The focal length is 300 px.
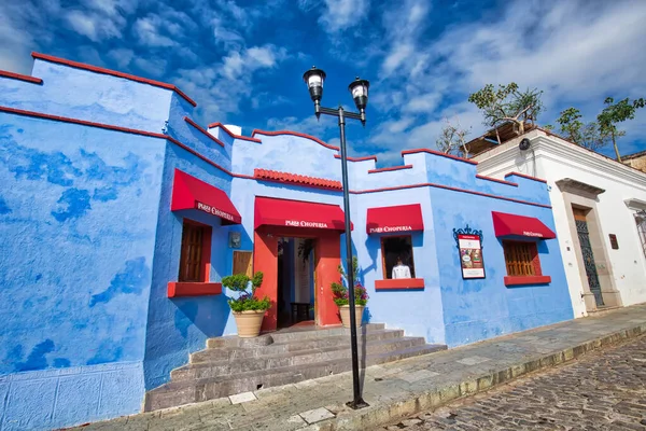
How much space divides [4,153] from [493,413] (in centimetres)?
774

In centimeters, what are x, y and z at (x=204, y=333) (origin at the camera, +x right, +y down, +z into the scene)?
(-229, 227, 588)

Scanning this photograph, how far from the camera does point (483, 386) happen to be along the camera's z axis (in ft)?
16.4

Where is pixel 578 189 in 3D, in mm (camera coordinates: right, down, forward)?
(10214, -1054, 12180)

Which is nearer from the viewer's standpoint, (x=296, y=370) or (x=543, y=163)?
(x=296, y=370)

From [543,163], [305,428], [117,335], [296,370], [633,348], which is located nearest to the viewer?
[305,428]

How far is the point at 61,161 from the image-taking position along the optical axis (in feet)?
15.5

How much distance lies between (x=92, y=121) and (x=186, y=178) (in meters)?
1.70

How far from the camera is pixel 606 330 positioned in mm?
8031

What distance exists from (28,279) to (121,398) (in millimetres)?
2093

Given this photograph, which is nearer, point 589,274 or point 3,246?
point 3,246

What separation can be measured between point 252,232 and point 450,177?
586cm

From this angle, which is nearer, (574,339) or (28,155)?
(28,155)

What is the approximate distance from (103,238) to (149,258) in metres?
0.70

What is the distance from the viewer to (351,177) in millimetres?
9047

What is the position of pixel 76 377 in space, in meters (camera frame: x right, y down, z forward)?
(-3.39, 2.23, 4.20)

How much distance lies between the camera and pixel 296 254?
1277cm

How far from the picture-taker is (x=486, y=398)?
4652 mm

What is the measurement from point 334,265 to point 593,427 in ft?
17.8

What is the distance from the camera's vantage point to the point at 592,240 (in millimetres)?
12359

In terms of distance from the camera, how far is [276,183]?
779cm

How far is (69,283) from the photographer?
4.42 metres

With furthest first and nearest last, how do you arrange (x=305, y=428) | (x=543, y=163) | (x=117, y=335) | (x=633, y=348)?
1. (x=543, y=163)
2. (x=633, y=348)
3. (x=117, y=335)
4. (x=305, y=428)
